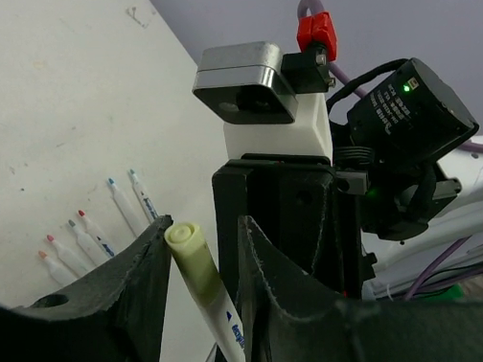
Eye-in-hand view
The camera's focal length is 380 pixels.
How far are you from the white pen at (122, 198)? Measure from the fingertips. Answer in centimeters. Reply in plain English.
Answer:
29 cm in a straight line.
